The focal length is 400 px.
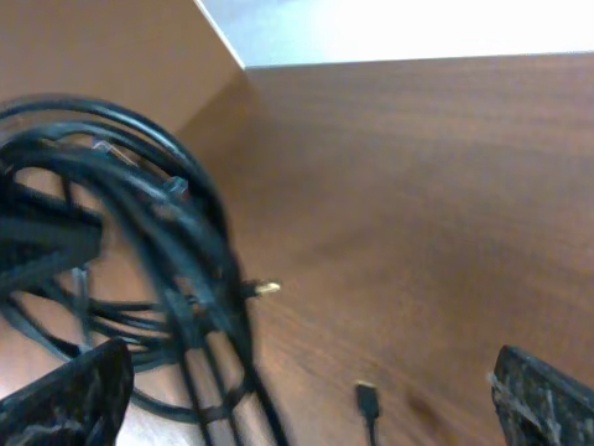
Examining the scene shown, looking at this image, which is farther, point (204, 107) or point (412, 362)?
point (204, 107)

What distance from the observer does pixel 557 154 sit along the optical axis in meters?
0.341

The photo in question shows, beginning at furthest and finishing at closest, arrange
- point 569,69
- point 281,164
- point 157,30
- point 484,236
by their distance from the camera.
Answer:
point 157,30
point 281,164
point 569,69
point 484,236

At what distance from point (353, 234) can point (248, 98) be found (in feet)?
1.752

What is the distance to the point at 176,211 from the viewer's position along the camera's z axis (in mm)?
153

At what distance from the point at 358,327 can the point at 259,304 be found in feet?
0.403

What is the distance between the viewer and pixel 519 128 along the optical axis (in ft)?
1.263

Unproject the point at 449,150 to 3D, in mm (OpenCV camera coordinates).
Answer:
(162, -77, 417)

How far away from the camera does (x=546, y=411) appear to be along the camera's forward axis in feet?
0.236

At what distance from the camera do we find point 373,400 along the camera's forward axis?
289 millimetres

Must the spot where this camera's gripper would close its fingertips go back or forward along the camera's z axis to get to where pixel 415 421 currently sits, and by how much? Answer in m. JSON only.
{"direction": "forward", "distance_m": 0.169}

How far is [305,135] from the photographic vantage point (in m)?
0.607

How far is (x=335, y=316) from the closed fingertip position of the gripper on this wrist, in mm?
267

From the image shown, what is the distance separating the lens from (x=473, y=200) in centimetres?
35.8

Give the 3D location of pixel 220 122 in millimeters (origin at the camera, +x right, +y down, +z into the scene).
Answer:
(-156, -209, 839)

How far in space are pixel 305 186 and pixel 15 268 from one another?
0.377m

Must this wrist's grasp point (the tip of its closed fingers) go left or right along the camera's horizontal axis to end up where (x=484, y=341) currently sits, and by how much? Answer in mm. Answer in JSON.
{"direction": "right", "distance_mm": 127}

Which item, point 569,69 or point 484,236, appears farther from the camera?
point 569,69

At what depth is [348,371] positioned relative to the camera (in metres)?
0.315

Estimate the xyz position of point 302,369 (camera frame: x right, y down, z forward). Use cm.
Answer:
(0.5, 12.4, 33.9)

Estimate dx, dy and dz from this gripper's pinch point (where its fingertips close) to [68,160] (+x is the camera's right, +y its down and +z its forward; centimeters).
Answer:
(-9.1, -5.8, 6.2)

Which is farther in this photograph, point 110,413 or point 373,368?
point 373,368

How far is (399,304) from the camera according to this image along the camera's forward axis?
0.330 m

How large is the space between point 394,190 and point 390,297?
0.132m

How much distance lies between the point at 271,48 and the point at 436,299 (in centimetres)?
65.0

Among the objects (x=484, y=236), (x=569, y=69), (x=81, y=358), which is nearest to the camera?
(x=81, y=358)

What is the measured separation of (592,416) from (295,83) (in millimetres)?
759
